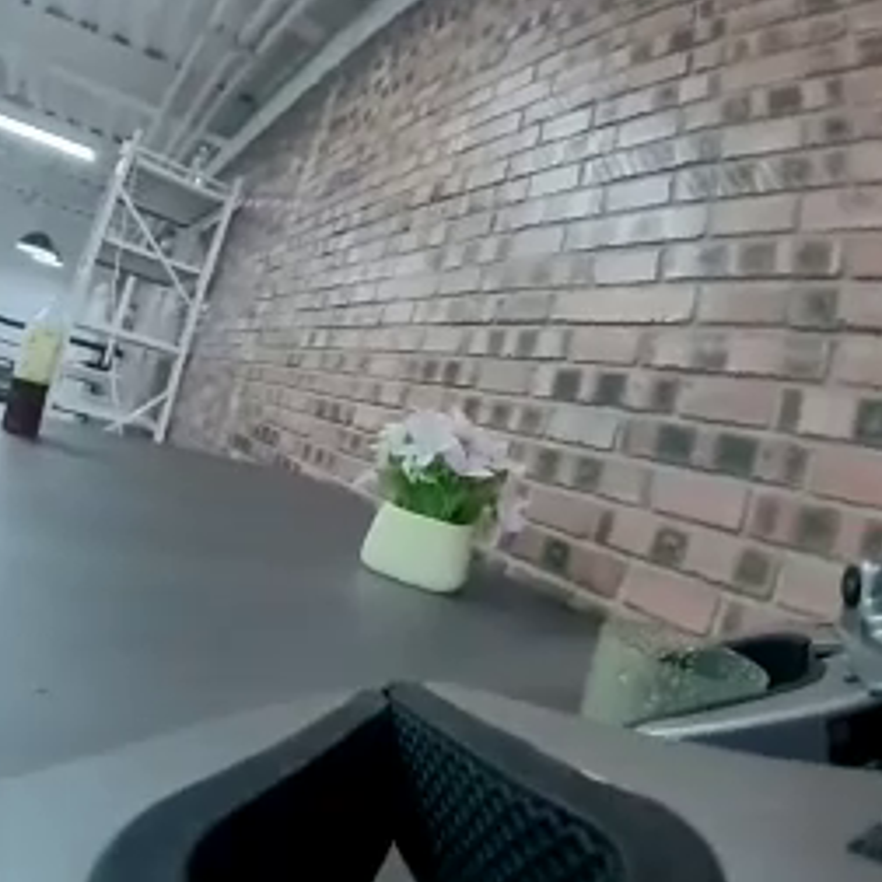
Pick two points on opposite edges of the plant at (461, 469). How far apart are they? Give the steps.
Real size ≈ 14.6 cm
Edge pixels: (380, 458), (508, 476)
Size in pixels = sqrt((508 - 380)^2 + (476 - 458)^2) = 129 px
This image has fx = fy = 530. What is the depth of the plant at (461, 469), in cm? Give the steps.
Distance = focal length * real size / size in pixels = 530 * 14.6 / 129 = 60.0 cm
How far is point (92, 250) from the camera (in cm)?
236.5
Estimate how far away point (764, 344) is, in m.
0.544
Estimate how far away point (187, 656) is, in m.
0.286
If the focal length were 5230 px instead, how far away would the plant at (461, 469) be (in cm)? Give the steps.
Distance = focal length * real size / size in pixels = 5230 * 14.6 / 129 = 591.9 cm
